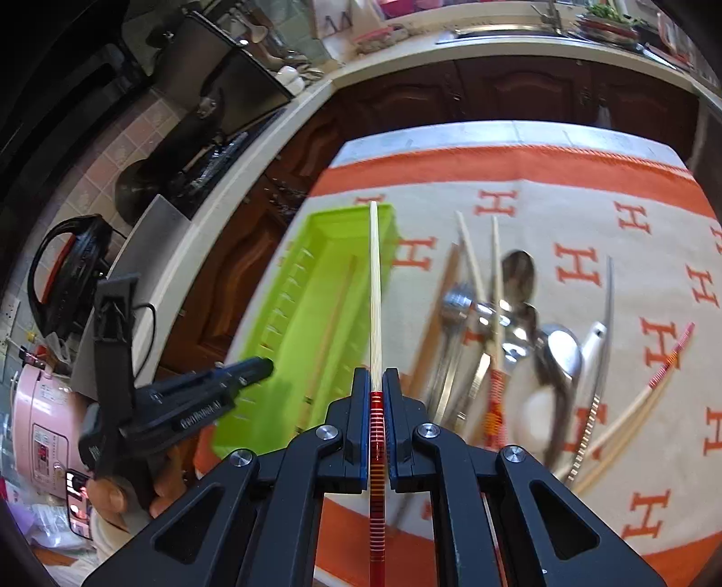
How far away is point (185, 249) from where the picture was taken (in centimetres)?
37.2

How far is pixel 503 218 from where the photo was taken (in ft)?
0.892

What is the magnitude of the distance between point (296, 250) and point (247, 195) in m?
0.264

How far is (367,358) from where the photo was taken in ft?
0.870

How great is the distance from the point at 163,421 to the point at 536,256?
0.324 m

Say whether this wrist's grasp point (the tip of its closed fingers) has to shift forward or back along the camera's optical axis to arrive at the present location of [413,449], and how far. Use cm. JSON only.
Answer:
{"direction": "back", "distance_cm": 5.3}

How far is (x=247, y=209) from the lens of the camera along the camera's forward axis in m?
0.481

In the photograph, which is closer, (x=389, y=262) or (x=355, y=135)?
(x=389, y=262)

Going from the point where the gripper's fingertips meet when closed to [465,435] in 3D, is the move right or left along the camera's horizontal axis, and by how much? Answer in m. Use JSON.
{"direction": "right", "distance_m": 0.071}

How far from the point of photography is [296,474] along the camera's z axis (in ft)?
0.204

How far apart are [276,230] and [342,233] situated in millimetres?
285

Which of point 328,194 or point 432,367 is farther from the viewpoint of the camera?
point 328,194

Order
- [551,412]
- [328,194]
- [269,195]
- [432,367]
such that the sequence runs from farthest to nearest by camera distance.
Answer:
[269,195], [328,194], [432,367], [551,412]

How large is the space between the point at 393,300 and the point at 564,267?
176 mm

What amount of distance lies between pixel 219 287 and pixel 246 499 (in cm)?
48.4

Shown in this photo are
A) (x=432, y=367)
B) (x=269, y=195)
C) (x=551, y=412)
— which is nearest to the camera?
(x=551, y=412)

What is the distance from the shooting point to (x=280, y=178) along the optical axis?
54.2 centimetres

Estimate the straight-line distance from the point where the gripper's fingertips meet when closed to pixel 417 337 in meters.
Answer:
0.129

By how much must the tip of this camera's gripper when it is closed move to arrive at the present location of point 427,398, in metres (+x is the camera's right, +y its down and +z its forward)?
(0.044, 0.037, 0.092)

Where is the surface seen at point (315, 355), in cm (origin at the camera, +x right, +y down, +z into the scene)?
(-6.0, 4.8, 28.5)

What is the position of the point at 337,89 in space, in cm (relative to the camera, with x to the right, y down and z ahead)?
(-10.7, -65.1, 62.9)

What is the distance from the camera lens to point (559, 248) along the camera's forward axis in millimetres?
229

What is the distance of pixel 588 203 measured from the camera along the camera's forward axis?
0.233m

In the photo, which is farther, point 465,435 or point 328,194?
point 328,194

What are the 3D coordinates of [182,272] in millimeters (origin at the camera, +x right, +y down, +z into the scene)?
(-305, -59, 366)

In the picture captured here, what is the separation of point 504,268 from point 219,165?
26.76 inches

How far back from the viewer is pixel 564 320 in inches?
7.87
